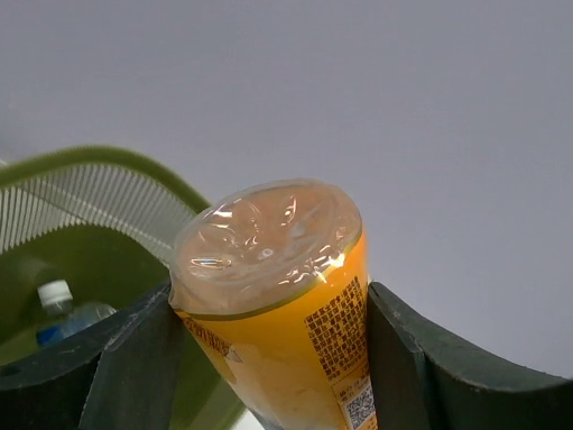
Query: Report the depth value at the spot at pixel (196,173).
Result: Around 0.648 m.
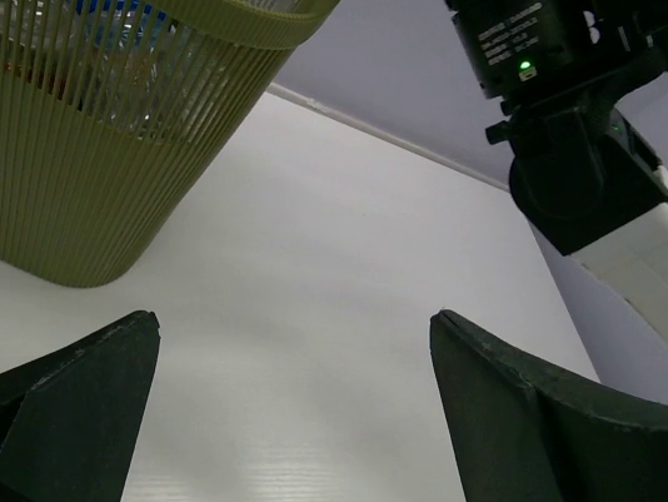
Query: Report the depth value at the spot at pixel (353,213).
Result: Around 0.681 m.
